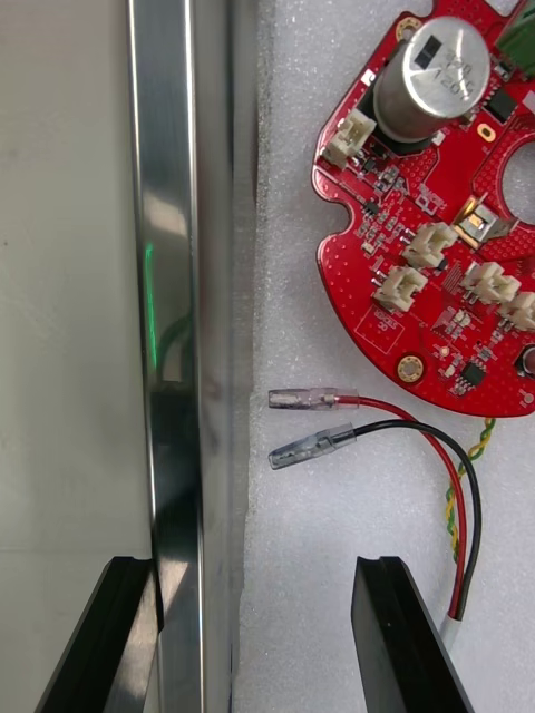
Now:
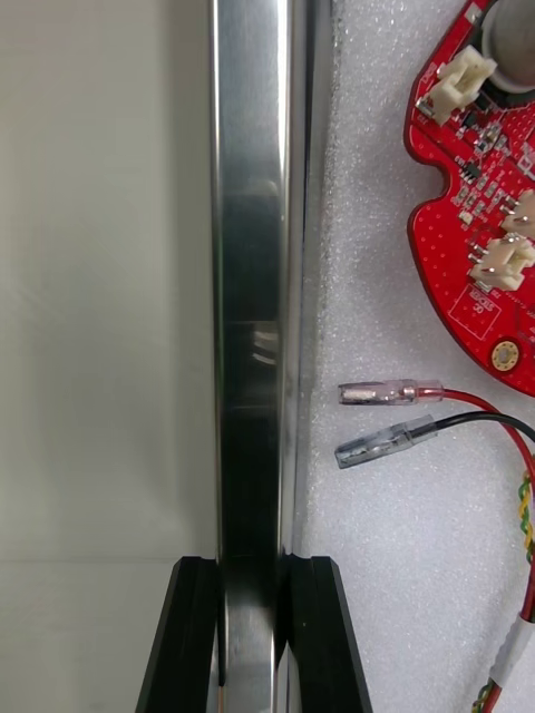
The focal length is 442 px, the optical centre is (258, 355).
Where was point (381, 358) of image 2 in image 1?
[311, 368]
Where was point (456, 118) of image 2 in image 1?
[356, 163]
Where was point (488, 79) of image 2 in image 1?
[381, 131]
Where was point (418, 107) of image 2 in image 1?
[322, 154]
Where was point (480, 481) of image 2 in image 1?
[410, 484]
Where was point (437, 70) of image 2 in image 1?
[338, 124]
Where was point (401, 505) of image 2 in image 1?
[336, 503]
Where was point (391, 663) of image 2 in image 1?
[333, 652]
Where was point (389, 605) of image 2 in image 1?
[328, 597]
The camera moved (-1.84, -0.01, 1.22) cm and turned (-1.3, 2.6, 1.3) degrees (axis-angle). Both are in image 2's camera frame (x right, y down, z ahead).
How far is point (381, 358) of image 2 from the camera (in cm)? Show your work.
Same point in image 1: (311, 368)
Lens distortion: small
Corrected for the turn = (311, 368) rotated by (1.3, -2.6, -1.3) degrees = (291, 357)
Shift in x = 291 - 381 = -90 px
Pixels from centre = 291 - 258 = 33 px
Depth = (focal length * move right - pixels from centre * move ahead) / shift = (442 * (-1.84) - 33 * 1.22) / (-90) = (-813.28 - 40.26) / (-90) = -853.54 / (-90) = 9.5 cm
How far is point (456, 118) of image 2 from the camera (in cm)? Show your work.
Same point in image 1: (356, 163)
Lens distortion: small
Corrected for the turn = (356, 163) rotated by (1.3, -2.6, -1.3) degrees = (332, 151)
Shift in x = 332 - 456 = -124 px
Pixels from centre = 332 - 258 = 74 px
Depth = (focal length * move right - pixels from centre * move ahead) / shift = (442 * (-1.84) - 74 * 1.22) / (-124) = (-813.28 - 90.28) / (-124) = -903.56 / (-124) = 7.3 cm
